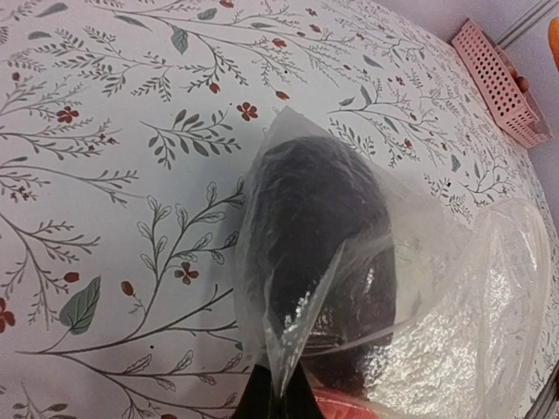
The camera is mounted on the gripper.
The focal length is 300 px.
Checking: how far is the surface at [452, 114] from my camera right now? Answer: Roughly 37.3 cm.
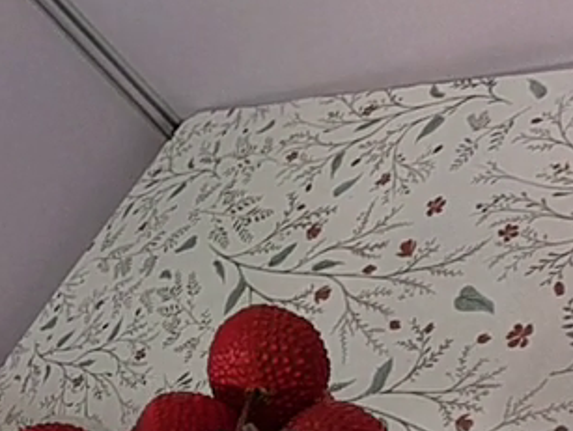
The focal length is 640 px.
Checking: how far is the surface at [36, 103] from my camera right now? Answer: Roughly 82.1 cm.
